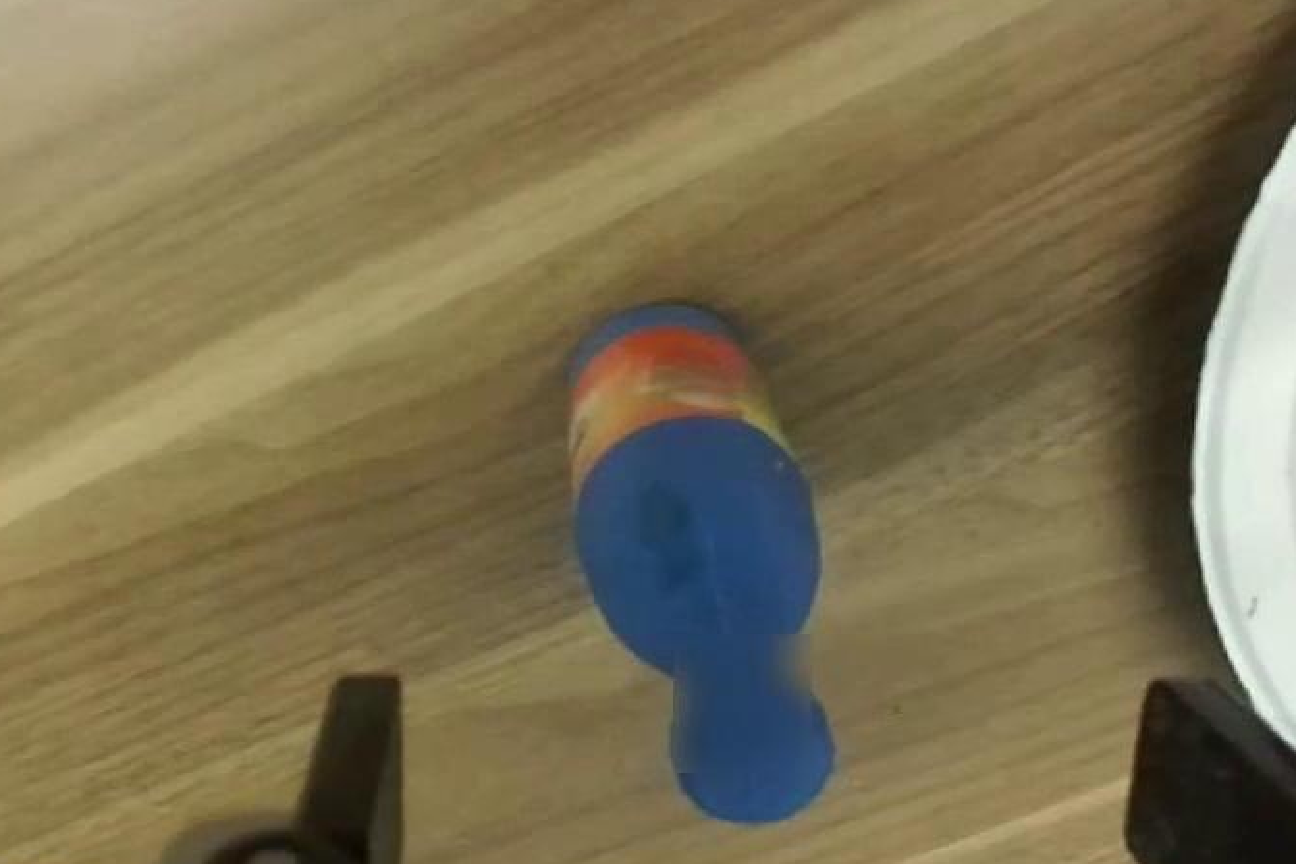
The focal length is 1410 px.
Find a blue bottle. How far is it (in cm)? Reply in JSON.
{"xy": [695, 529], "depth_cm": 17.6}
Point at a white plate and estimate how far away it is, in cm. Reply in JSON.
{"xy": [1254, 469], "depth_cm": 23.2}
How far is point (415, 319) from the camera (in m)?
0.243
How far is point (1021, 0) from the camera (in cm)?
21.7
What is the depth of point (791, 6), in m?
0.218
